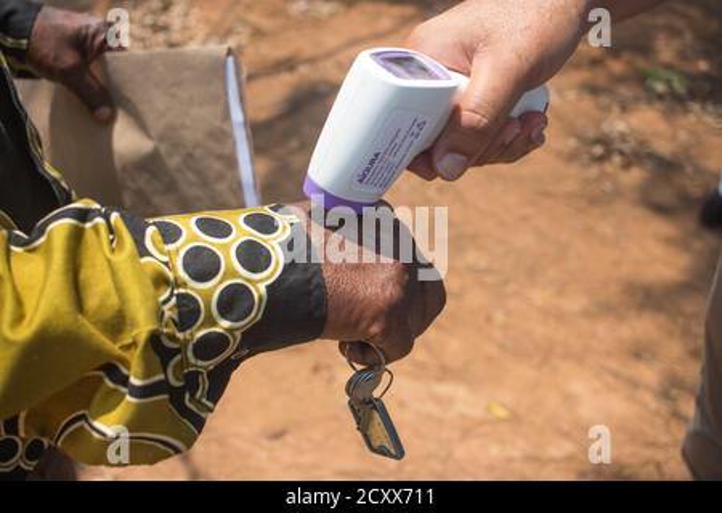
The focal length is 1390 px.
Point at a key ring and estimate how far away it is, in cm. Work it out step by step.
Location: (381, 359)
Edges: (350, 343), (390, 387)
Size in the image = √((390 − 350)² + (387 − 343)²) = 59 px
Actual size ≈ 3.6 cm
Depth = focal length × actual size / size in the image = 1390 × 3.6 / 59 = 84.8 cm
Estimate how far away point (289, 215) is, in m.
0.83
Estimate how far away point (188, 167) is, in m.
1.04
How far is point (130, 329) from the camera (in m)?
0.75
